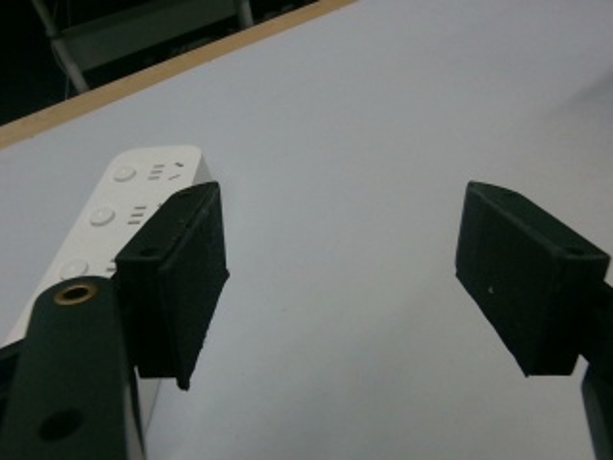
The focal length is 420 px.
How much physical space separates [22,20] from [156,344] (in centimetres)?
199.1

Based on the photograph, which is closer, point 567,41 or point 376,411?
point 376,411

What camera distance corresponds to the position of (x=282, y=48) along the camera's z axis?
0.489 m

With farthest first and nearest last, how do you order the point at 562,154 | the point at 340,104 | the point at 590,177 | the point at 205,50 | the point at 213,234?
the point at 205,50 → the point at 340,104 → the point at 562,154 → the point at 590,177 → the point at 213,234

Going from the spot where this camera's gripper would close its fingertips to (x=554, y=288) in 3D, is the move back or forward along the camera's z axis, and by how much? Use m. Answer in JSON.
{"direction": "back", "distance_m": 0.037}

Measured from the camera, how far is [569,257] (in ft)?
0.239

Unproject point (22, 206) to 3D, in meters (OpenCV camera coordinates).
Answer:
(-0.223, -0.019, 0.328)

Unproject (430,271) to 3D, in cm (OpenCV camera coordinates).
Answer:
(7.1, 2.4, 23.7)

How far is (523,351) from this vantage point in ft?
0.272

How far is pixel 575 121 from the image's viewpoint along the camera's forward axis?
12.68 inches

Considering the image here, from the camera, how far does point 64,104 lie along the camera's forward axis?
1.604ft

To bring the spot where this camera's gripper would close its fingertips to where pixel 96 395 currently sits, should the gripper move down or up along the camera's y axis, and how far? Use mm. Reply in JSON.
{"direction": "down", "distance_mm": 19}

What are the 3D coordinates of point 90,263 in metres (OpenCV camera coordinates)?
(-0.120, 0.019, 0.233)

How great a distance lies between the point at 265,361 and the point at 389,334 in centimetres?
6.5

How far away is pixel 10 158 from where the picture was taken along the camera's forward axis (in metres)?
0.386

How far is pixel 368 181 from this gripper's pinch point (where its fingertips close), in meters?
0.196

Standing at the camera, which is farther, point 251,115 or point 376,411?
point 251,115

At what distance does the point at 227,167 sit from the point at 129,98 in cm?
18.8

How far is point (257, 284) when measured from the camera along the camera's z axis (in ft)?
0.807

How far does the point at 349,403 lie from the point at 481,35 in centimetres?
43.1

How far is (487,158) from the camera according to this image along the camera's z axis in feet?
0.994

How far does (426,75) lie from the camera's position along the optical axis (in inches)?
15.86

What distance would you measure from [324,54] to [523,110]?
224 mm

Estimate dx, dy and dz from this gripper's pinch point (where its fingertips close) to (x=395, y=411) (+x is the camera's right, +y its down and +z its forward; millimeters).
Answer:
(28, 79, 74)

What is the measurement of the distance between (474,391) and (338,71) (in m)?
0.342

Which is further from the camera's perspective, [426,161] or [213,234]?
[426,161]

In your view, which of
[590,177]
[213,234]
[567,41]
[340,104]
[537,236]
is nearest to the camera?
[537,236]
